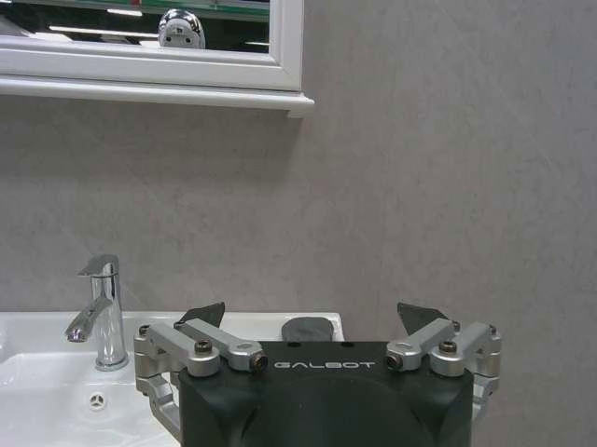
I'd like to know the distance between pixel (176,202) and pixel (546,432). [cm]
It comes to 91.9 centimeters.

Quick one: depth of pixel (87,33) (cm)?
It's about 51.4 centimeters away.

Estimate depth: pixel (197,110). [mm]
The camera is 611 millimeters from pixel (197,110).

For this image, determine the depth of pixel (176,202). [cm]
The camera is 63.4 centimeters from pixel (176,202).

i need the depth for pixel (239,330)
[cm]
65.9 centimeters from the camera.

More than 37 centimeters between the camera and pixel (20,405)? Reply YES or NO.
YES

